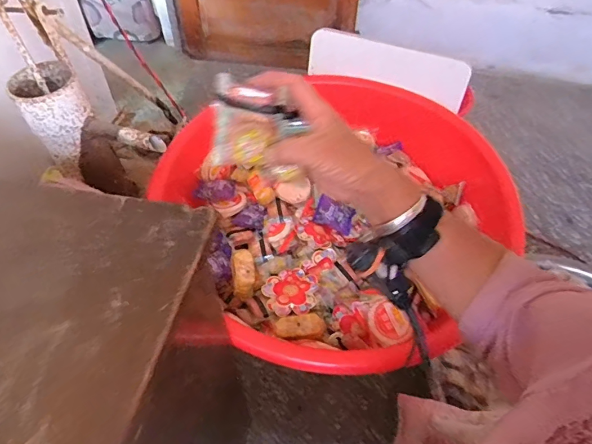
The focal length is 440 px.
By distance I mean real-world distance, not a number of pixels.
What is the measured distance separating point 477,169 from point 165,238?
24.43 inches

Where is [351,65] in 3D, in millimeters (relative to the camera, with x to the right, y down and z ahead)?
(119, -338, 936)

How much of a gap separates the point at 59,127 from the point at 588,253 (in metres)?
1.364

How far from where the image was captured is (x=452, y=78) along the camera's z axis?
0.837 meters

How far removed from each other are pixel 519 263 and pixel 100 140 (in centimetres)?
69.3

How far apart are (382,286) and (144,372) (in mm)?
255

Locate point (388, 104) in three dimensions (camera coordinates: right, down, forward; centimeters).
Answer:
(19.8, -25.2, 93.4)

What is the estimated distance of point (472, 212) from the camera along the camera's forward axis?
0.810 metres

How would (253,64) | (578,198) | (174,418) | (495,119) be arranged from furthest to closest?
(253,64), (495,119), (578,198), (174,418)

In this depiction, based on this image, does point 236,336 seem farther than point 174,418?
No

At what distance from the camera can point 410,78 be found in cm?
89.2

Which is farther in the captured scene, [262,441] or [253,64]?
[253,64]

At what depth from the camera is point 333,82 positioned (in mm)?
981

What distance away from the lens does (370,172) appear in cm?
41.3

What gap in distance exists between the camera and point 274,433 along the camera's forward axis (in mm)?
977

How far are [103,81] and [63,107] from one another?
0.566 meters

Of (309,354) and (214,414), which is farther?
(214,414)

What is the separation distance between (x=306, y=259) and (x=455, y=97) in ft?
1.427

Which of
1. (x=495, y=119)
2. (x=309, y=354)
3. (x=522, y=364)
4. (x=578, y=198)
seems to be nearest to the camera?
(x=522, y=364)

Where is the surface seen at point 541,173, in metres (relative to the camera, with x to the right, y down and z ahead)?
(0.824, -0.164, 1.464)

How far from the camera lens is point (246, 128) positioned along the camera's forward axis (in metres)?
0.412

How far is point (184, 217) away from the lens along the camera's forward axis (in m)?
0.408

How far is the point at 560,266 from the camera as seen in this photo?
1056 millimetres
